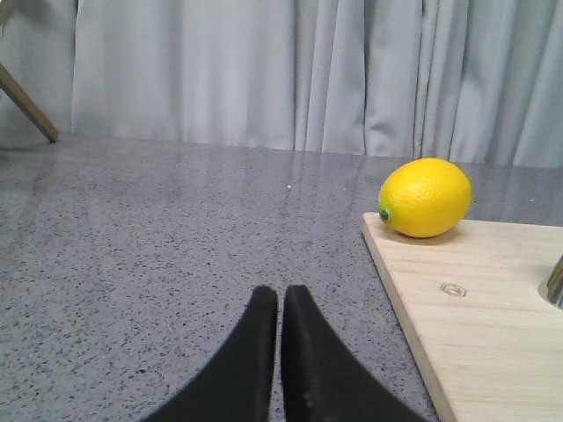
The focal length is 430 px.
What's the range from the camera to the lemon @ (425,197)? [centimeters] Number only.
35.1
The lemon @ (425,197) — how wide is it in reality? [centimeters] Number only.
7.6
